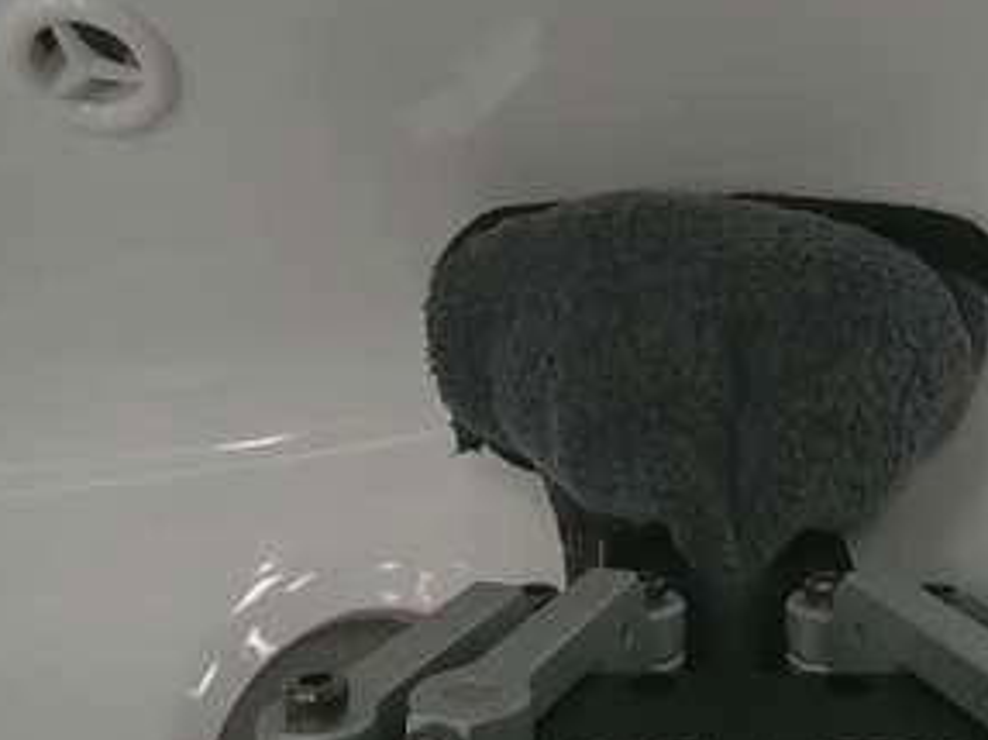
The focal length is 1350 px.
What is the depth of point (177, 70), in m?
0.225
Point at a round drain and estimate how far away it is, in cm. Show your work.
Position in the image: (91, 56)
Endpoints: (14, 3), (162, 109)
Size in the image = √((162 - 14)² + (109 - 3)²) = 182 px
Physical size ≈ 2.9 cm
Depth = focal length · physical size / size in the image = 1350 · 2.9 / 182 = 21.5 cm
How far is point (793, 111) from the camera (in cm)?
21.8
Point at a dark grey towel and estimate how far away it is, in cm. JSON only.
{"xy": [831, 349], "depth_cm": 17.2}
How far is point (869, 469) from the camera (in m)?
0.170
